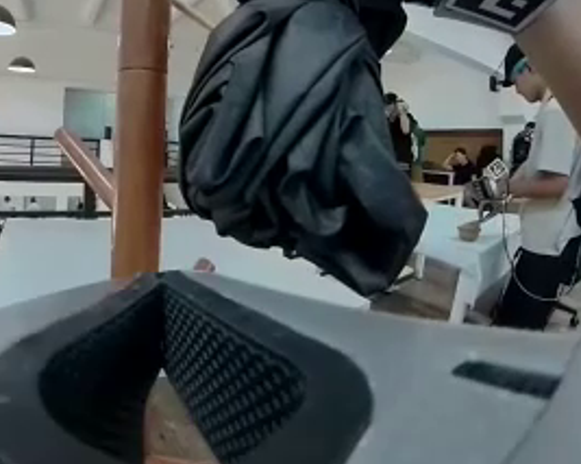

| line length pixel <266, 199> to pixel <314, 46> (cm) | 5.9 |
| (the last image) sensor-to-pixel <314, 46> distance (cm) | 11.3 |
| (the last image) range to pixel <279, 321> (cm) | 9.2 |
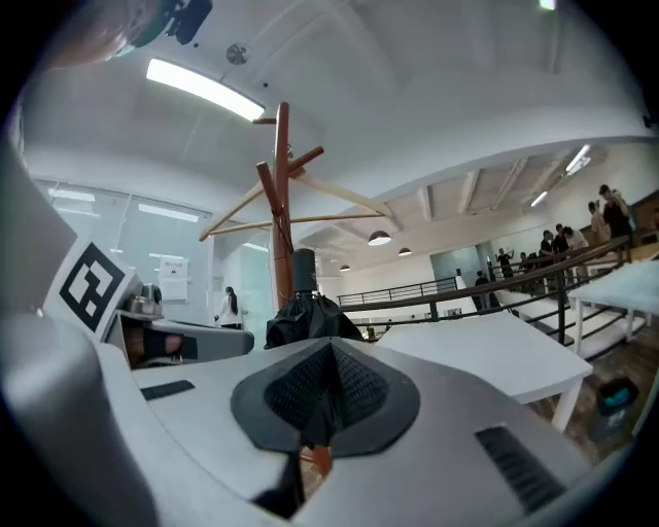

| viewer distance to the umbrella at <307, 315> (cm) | 16.2 |
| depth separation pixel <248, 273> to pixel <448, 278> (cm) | 265.1 |
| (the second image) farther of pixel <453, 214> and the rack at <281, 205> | pixel <453, 214> |
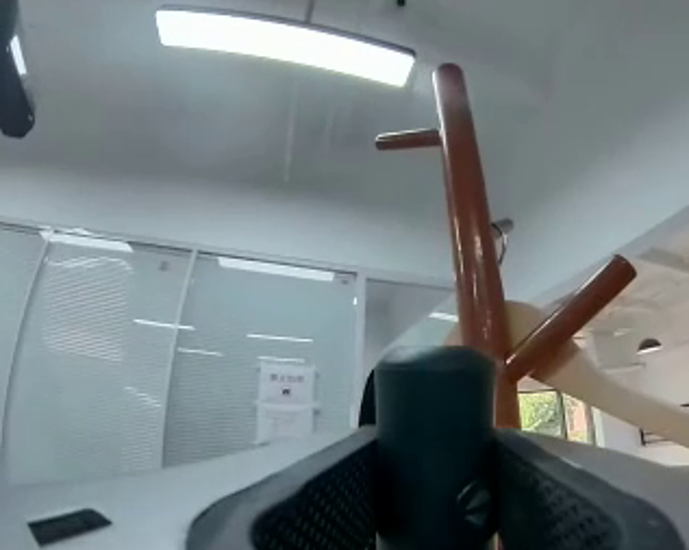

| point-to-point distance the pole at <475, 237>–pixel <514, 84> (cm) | 246.5 |
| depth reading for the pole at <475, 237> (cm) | 20.5 |
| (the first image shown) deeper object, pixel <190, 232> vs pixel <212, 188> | pixel <190, 232> |
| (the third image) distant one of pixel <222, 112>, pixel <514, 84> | pixel <222, 112> |
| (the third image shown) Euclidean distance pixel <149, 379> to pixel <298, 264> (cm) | 114.8 |
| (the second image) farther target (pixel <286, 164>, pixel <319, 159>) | pixel <319, 159> |
